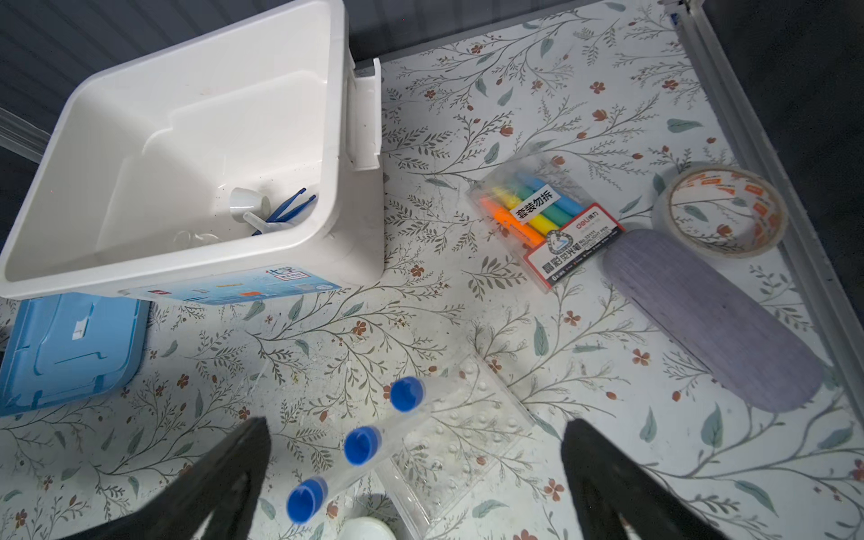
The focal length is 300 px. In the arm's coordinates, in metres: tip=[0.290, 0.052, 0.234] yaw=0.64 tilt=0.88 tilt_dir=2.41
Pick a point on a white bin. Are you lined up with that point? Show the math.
White bin: pixel (247, 107)
Where the gripper would land if it went straight down: (467, 407)
Gap right in the picture ≈ -0.227 m
Gap up in the picture ≈ 0.309 m
Picture right, in the arm's axes = (cos(yaw), sin(yaw)) = (cos(0.64), sin(0.64)) = (0.802, 0.597)
Picture up, in the arm's axes = (-sin(yaw), cos(yaw)) = (-0.597, 0.802)
Move = gap right · picture right + gap up · picture up = -0.227 · (0.802, 0.597) + 0.309 · (-0.597, 0.802) = (-0.367, 0.112) m
Target = tip + move = (0.290, 0.052) + (-0.367, 0.112) = (-0.077, 0.164) m
Distance to move = √((-0.367)² + 0.112²) = 0.384 m
Lined up (within 0.02 m)? 0.384 ≥ 0.02, so no
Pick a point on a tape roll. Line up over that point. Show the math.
Tape roll: pixel (724, 212)
Where the gripper would land if it went straight down: (467, 407)
Gap right in the picture ≈ 0.259 m
Gap up in the picture ≈ 0.161 m
Picture right, in the arm's axes = (cos(yaw), sin(yaw)) = (cos(0.64), sin(0.64)) = (0.802, 0.597)
Picture up, in the arm's axes = (-sin(yaw), cos(yaw)) = (-0.597, 0.802)
Move = gap right · picture right + gap up · picture up = 0.259 · (0.802, 0.597) + 0.161 · (-0.597, 0.802) = (0.112, 0.284) m
Target = tip + move = (0.290, 0.052) + (0.112, 0.284) = (0.402, 0.336) m
Distance to move = √(0.112² + 0.284²) = 0.305 m
Lined up before moving (within 0.02 m)? 0.305 ≥ 0.02, so no
